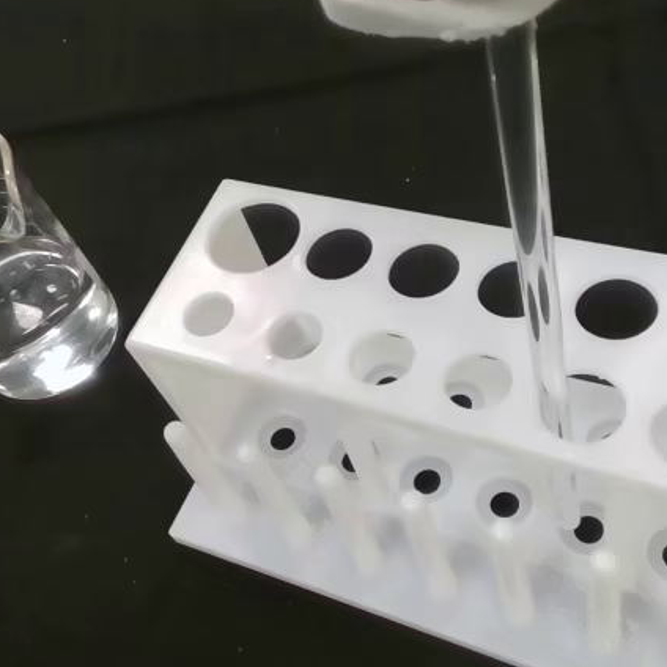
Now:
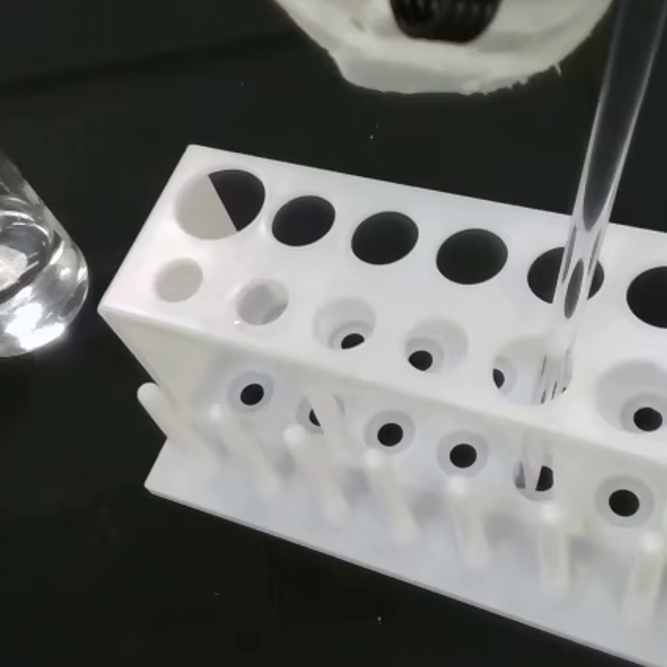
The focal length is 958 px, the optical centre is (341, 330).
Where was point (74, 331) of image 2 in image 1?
[103, 373]
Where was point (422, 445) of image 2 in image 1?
[461, 492]
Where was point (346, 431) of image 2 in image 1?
[382, 477]
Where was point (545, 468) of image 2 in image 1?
[593, 517]
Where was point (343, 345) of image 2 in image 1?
[379, 383]
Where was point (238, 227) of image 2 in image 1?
[270, 261]
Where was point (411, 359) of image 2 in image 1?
[451, 398]
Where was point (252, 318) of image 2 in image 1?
[284, 353]
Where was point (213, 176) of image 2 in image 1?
[246, 211]
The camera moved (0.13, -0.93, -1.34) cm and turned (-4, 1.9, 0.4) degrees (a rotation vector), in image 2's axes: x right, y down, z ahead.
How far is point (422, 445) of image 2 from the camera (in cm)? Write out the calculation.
Match in image 1: (461, 492)
Lens distortion: small
Corrected for the turn = (461, 492) rotated by (4, -1.9, -0.4) degrees = (429, 423)
Shift in y = 423 − 445 = -22 px
Pixels from centre = 423 − 330 = 93 px
Depth = (focal length × move down − pixels from centre × move ahead) / shift = (958 × (-0.93) − 93 × (-1.34)) / (-22) = (-890.94 − (-124.62)) / (-22) = -766.32 / (-22) = 34.8 cm
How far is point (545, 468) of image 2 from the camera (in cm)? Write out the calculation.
Match in image 1: (593, 517)
Lens distortion: small
Corrected for the turn = (593, 517) rotated by (4, -1.9, -0.4) degrees = (558, 446)
Shift in y = 446 − 468 = -22 px
Pixels from centre = 446 − 330 = 116 px
Depth = (focal length × move down − pixels from centre × move ahead) / shift = (958 × (-0.93) − 116 × (-1.34)) / (-22) = (-890.94 − (-155.44)) / (-22) = -735.5 / (-22) = 33.4 cm
